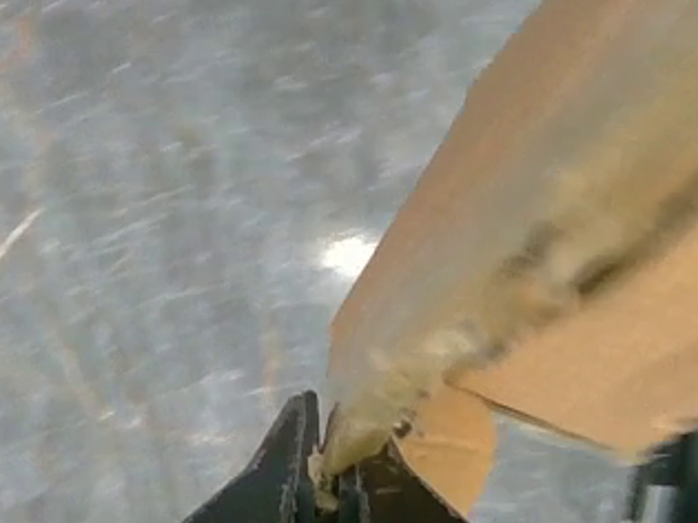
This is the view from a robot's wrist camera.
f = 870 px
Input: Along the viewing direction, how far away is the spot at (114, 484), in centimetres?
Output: 42.3 centimetres
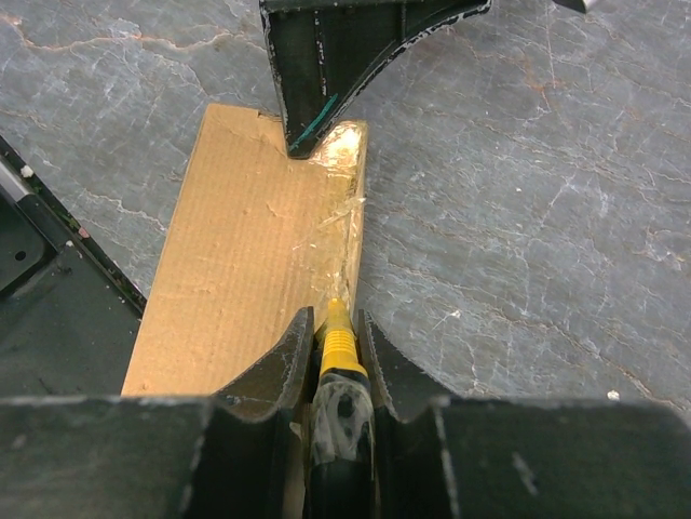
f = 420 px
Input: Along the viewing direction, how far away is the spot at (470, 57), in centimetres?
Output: 31.5 centimetres
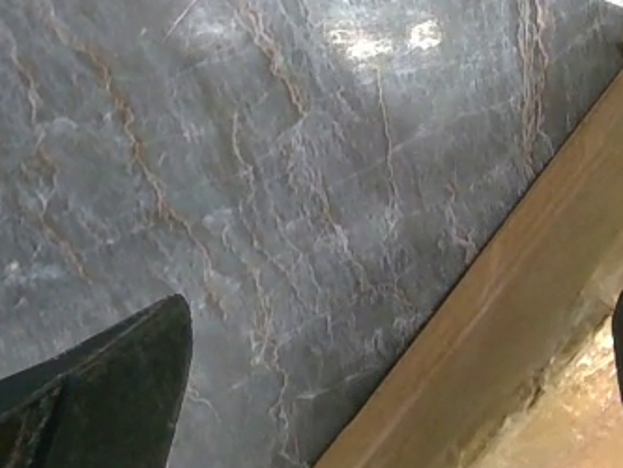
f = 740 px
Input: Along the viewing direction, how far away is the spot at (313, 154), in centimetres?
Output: 16.7 centimetres
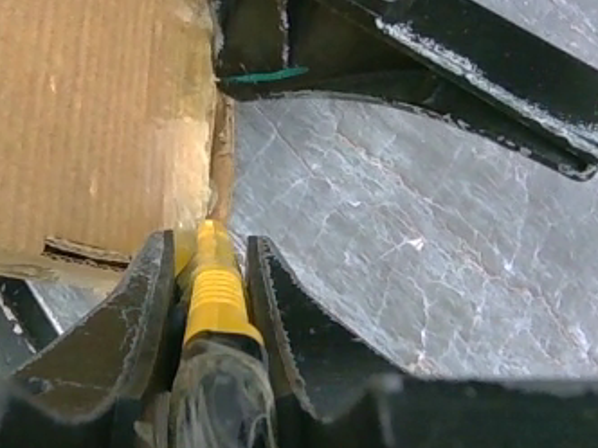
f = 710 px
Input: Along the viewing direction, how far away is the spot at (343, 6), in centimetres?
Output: 14.2 centimetres
